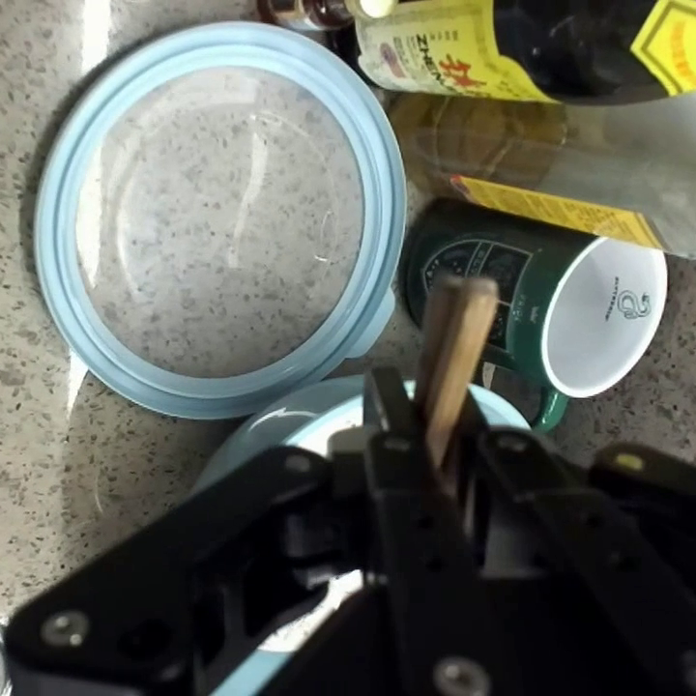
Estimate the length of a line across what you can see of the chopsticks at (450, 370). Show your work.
Physical size ≈ 1.1 cm
Opposite edges: (421, 361), (473, 378)
Size in pixels = √((473 - 421)² + (378 - 361)²) = 55 px
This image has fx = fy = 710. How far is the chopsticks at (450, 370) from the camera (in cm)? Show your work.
Depth = focal length · physical size / size in pixels = 710 · 1.1 / 55 = 14.2 cm
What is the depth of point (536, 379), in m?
0.350
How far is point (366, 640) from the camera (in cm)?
8.4
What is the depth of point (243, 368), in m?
0.377
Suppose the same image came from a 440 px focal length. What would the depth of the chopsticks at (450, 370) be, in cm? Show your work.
Depth = focal length · physical size / size in pixels = 440 · 1.1 / 55 = 8.8 cm
